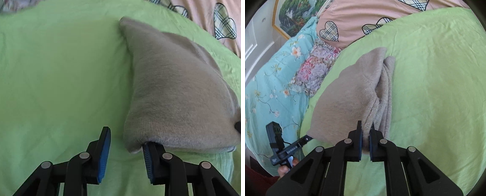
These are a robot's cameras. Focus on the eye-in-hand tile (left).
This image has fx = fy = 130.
**Question:** How far is the green sheet at x=47, y=73 from me, looking through this camera?
(A) 32.3 cm
(B) 16.0 cm
(C) 7.9 cm
(D) 65.0 cm
**Answer:** B

**Question:** Find the distance between point x=56, y=158 and the camera.
(A) 23.9 cm
(B) 51.9 cm
(C) 11.0 cm
**Answer:** C

**Question:** Looking at this photo, what's the depth of point x=75, y=19?
(A) 25.9 cm
(B) 14.6 cm
(C) 46.0 cm
(D) 8.2 cm
**Answer:** A

**Question:** Point x=174, y=15 or point x=201, y=136, which one's closer?
(A) point x=201, y=136
(B) point x=174, y=15
**Answer:** A

**Question:** What depth does the camera see point x=169, y=113 at?
(A) 38.8 cm
(B) 6.3 cm
(C) 11.5 cm
(D) 21.2 cm
**Answer:** C

**Question:** Find the distance between the green sheet at x=47, y=73 and point x=56, y=158.
(A) 11.3 cm
(B) 2.3 cm
(C) 6.7 cm
(D) 4.0 cm
**Answer:** A

**Question:** Work out how far point x=90, y=37 is from the camera's viewpoint.
(A) 37.9 cm
(B) 61.6 cm
(C) 23.4 cm
**Answer:** C

**Question:** How far apart are point x=201, y=136 and point x=233, y=82 in real space, point to point?
(A) 46.5 cm
(B) 70.7 cm
**Answer:** A

